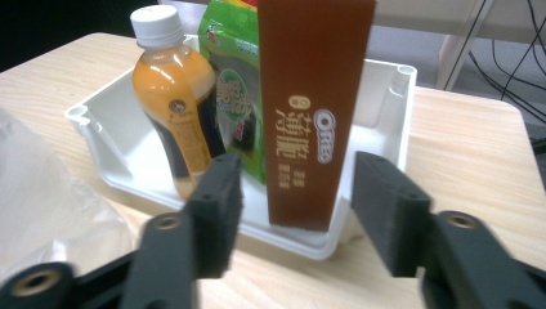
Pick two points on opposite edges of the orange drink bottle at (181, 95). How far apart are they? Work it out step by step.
Actual size ≈ 5.4 cm
Endpoints: (145, 111), (214, 81)
Size in pixels = sqrt((214 - 145)^2 + (111 - 81)^2) = 75 px
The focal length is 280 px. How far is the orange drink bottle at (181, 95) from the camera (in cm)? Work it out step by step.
Distance from the camera = focal length * actual size / size in pixels = 280 * 5.4 / 75 = 20.2 cm
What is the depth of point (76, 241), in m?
0.251
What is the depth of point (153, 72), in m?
0.187
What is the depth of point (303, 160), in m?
0.189
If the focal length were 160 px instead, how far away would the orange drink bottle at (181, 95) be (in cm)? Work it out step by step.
Distance from the camera = focal length * actual size / size in pixels = 160 * 5.4 / 75 = 11.5 cm
